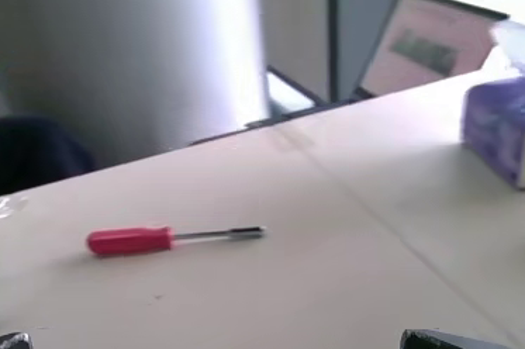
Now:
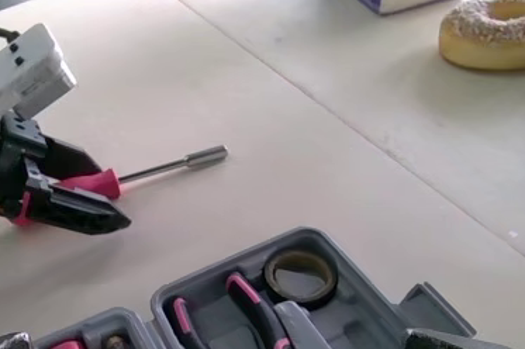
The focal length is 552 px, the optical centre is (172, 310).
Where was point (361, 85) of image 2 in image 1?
[486, 259]
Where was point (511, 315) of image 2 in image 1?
out of view
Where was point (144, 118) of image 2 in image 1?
[255, 270]
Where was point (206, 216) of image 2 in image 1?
out of view
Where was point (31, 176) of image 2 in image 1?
moved
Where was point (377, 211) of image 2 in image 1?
out of view
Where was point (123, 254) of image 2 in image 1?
out of view
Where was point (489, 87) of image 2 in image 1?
out of view
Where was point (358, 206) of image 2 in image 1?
out of view
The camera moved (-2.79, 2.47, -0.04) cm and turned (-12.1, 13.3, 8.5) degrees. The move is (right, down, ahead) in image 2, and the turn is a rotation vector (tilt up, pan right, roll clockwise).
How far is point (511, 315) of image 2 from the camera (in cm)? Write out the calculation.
Same point in image 1: out of view, so can't triangulate
Depth ≈ 31.4 cm
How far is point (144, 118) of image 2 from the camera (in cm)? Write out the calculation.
Same point in image 1: (255, 270)
Lens distortion: small
Without the rotation = (255, 270) rotated by (12.1, -13.3, -8.5) degrees = (111, 147)
Disparity in x = 111 - 144 = -33 px
Pixels from centre = 111 - 172 = -61 px
Depth = (focal length × move right - pixels from centre × move ahead) / disparity = (552 × (-2.79) - (-61) × (-0.04)) / (-33) = (-1540.08 - 2.44) / (-33) = -1542.52 / (-33) = 46.7 cm
